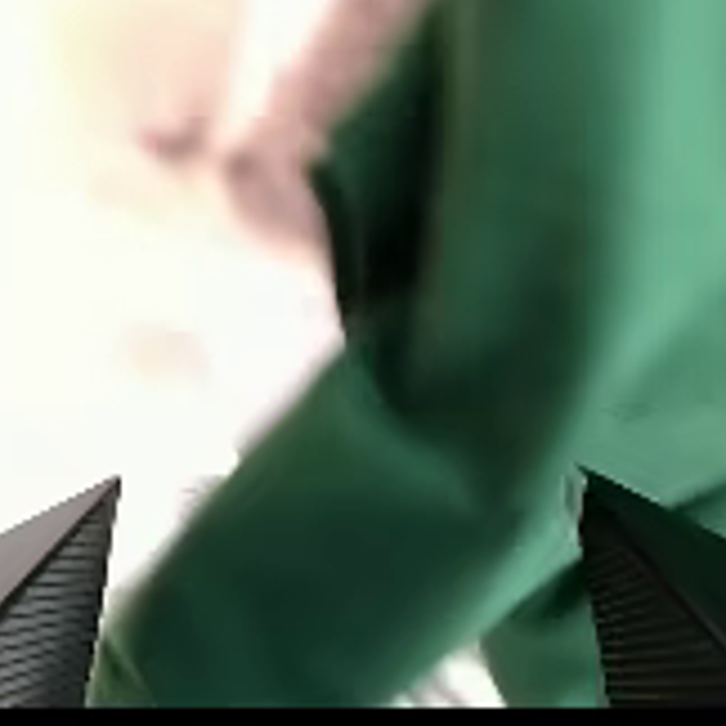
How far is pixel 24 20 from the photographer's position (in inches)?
7.41

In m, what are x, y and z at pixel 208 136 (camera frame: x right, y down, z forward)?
(-0.030, -0.044, 0.208)

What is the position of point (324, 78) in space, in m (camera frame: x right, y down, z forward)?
(-0.007, -0.055, 0.207)

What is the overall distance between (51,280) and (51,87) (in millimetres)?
39

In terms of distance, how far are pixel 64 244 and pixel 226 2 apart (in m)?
0.057

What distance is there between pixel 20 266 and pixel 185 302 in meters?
0.034

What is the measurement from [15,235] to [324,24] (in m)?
0.072

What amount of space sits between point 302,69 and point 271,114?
0.035 feet

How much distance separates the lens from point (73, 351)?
22.2cm

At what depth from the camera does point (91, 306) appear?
0.219 metres

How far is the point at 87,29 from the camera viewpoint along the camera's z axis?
192 mm

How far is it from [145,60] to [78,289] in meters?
0.048

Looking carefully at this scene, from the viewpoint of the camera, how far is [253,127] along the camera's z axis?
0.210m

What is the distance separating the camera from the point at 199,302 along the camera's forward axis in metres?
0.225

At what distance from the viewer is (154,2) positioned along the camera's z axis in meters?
0.193

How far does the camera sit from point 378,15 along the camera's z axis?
0.665 ft

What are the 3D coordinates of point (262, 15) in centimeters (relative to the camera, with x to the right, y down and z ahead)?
(-1.9, -6.4, 19.8)

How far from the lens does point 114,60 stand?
19.6cm
